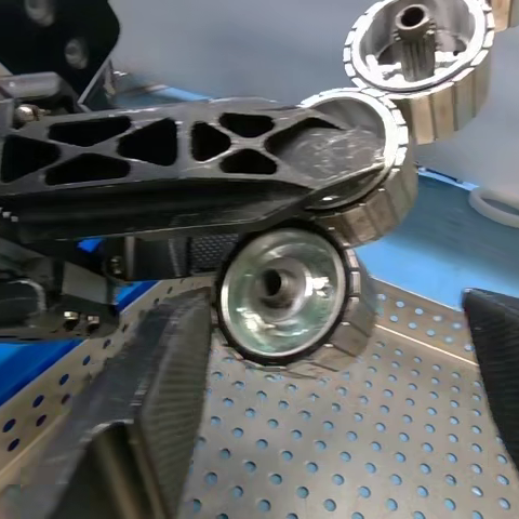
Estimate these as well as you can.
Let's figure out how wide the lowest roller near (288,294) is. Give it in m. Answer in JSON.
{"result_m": 0.038}
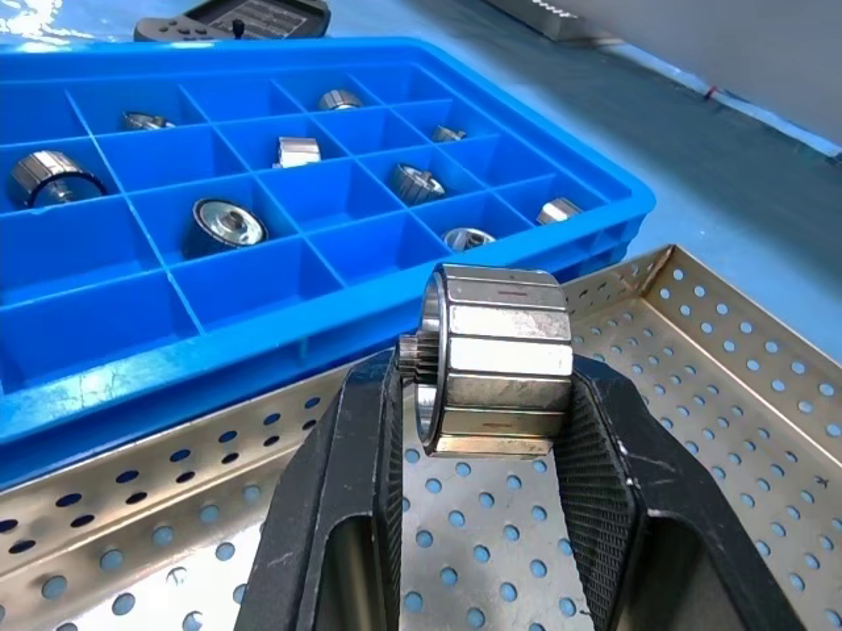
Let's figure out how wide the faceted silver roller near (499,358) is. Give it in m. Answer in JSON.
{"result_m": 0.031}
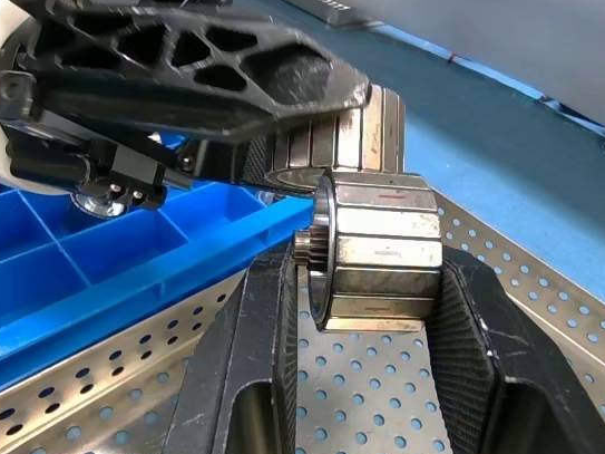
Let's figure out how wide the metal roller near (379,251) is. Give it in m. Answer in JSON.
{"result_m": 0.029}
